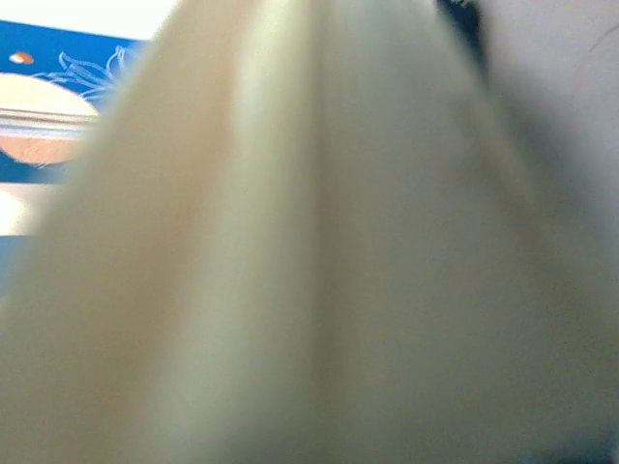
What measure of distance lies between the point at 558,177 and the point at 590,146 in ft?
0.090

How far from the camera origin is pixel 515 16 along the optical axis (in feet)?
0.990

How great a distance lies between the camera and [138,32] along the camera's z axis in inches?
22.55

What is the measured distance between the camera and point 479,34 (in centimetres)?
33.9

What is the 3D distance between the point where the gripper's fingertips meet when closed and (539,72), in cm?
29.5

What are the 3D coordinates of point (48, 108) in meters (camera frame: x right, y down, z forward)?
(-0.504, -0.241, 0.733)

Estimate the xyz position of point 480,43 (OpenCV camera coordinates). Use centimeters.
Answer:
(15.5, -16.9, 33.8)

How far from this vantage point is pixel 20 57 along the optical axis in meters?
0.605

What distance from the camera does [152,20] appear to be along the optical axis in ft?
1.816

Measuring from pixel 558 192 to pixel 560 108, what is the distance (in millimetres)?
59

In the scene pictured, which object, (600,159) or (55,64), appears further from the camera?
(55,64)

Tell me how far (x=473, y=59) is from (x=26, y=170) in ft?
2.616

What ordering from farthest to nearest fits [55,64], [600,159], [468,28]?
[55,64], [468,28], [600,159]

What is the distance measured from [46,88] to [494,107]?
0.741 metres

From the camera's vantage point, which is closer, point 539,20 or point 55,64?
point 539,20

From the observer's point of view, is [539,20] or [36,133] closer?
[539,20]

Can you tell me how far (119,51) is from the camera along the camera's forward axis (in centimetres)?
60.8

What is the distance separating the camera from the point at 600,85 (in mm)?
236

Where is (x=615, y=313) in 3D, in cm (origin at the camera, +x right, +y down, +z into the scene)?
(18.7, 5.0, 22.8)

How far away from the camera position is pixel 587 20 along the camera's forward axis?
0.245 metres

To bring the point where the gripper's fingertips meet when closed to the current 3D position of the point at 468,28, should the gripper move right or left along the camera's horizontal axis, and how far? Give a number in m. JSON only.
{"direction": "right", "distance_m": 0.147}

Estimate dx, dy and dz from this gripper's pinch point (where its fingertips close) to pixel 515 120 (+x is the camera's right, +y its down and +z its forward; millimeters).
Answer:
(163, -122, 204)

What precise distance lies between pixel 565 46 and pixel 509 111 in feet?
0.185

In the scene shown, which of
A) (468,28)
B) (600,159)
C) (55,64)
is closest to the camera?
(600,159)

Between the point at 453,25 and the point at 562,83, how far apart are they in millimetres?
138

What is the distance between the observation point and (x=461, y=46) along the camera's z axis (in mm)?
348
